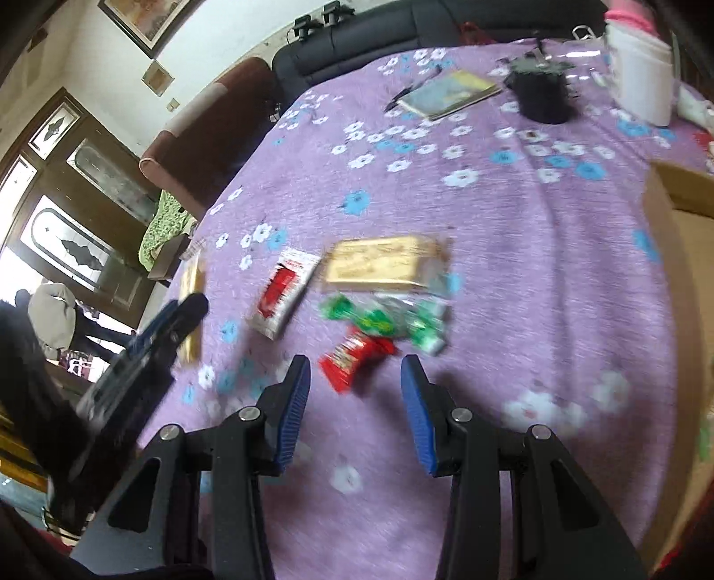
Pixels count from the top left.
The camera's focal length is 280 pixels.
- I'd like to know the distance between the table at (513, 250) and the red candy packet at (355, 362).
- around 11.1 centimetres
- I'd like to know the distance between point (330, 259) and point (131, 318).
- around 307.5 centimetres
- I'd like to know the distance between point (454, 161) and point (498, 338).
- around 14.5 centimetres
- I'd like to know the distance between point (419, 113) and point (242, 367).
- around 30.4 centimetres
- From the camera, how far is the table at (513, 250)?
- around 13.9 centimetres
- Depth to point (330, 259), please.
- around 19.6 centimetres
- What distance separates the red candy packet at (355, 362) from the camera?
- around 14.5 centimetres
- How far into the scene is point (569, 343), counting from the camera?
- around 10.4 centimetres
